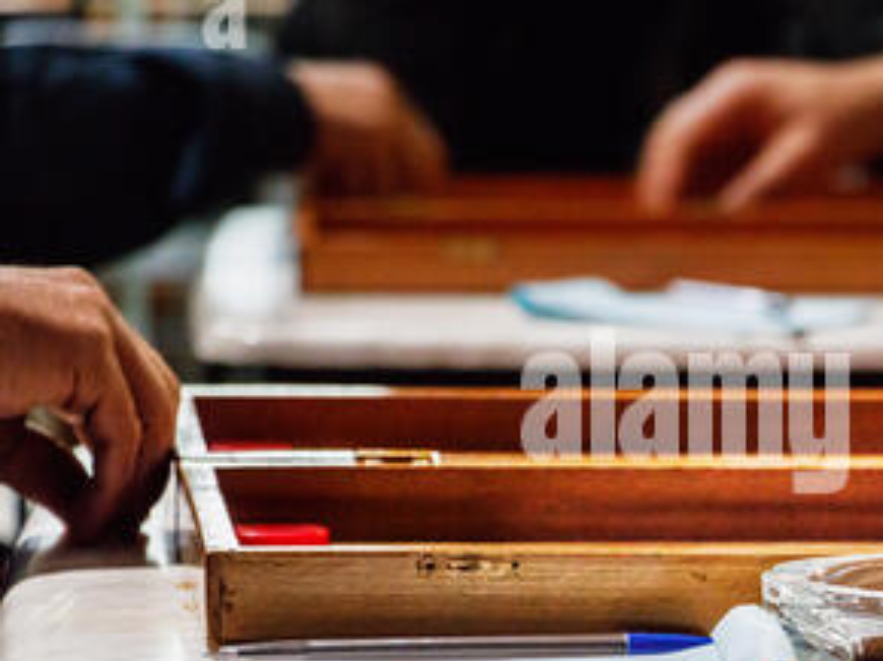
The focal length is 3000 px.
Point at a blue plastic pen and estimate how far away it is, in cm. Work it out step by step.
Pixel: (461, 647)
Endpoints: (217, 653), (710, 641)
Span in pixels = √((710 − 217)² + (653 − 641)²) = 493 px
Physical span ≈ 14.3 cm
Depth = focal length × physical span ÷ span in pixels = 3000 × 14.3 ÷ 493 = 87.0 cm
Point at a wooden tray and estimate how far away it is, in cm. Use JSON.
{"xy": [665, 251], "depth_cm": 154.2}
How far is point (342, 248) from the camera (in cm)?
153.2
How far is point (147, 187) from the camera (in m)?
1.603
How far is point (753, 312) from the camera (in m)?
1.458
